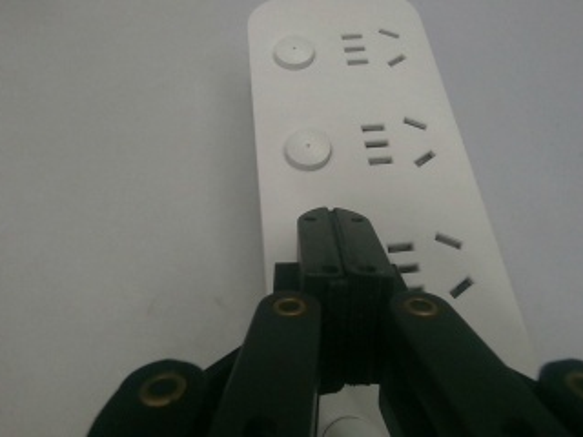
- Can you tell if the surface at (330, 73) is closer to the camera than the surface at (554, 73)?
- yep
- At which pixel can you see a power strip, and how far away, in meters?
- (374, 128), 0.130 metres
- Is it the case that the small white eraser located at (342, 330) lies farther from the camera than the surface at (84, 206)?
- I can't spot any small white eraser.
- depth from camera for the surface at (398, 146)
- about 0.127 metres
